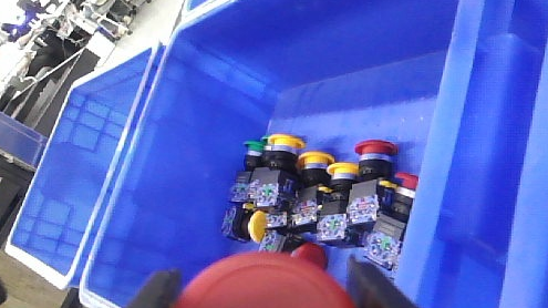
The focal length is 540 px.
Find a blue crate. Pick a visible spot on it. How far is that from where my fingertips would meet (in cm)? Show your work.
Where the fingertips would meet: at (267, 307), depth ≈ 11.7 cm
Blue crate: at (49, 234), depth ≈ 96.4 cm
Ahead = object depth − fingertip depth = 96.4 − 11.7 = 84.7 cm
Right of the fingertips ≈ -36.2 cm
Down from the fingertips ≈ 10.2 cm
Distance = √(ahead² + right² + down²) = √(84.7² + (-36.2)² + 10.2²) = 92.7 cm
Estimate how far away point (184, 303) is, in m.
0.102
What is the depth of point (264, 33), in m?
0.564
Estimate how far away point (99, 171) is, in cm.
101.6
